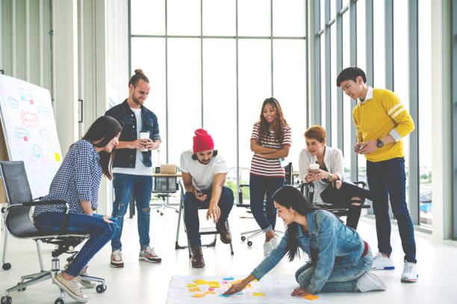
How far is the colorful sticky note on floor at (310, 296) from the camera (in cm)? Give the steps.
Endpoints: (302, 295), (318, 298)
Actual span ≈ 8.9 cm
Span in the image = sqrt((318 - 302)^2 + (298 - 295)^2) = 16 px
Focal length ≈ 420 px
Distance from the camera = focal length * actual span / span in the image = 420 * 8.9 / 16 = 233.6 cm
